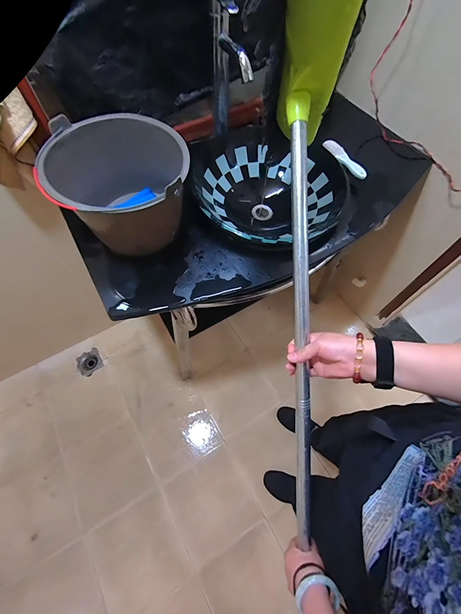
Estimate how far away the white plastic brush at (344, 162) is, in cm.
75.4
